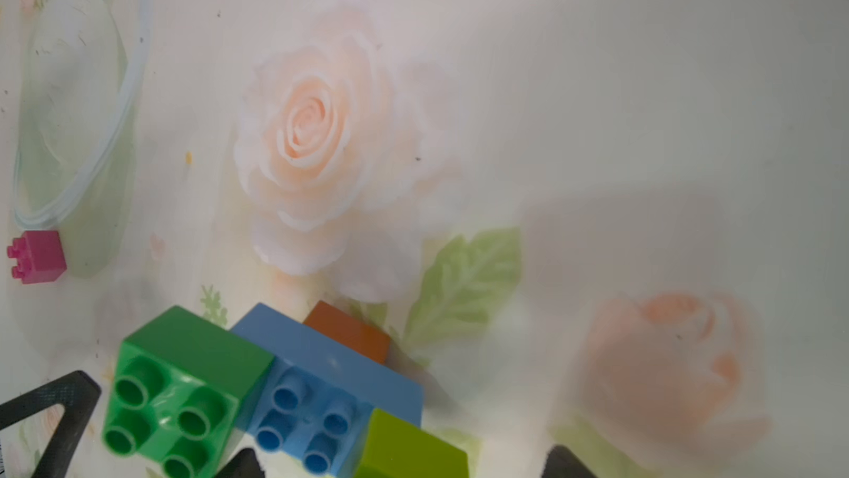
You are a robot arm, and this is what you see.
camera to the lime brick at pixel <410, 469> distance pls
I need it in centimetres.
8.7 cm
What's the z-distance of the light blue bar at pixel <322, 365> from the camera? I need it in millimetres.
110 mm
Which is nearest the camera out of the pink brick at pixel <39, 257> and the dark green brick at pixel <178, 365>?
the dark green brick
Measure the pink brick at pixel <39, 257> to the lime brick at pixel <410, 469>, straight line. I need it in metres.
0.343 m
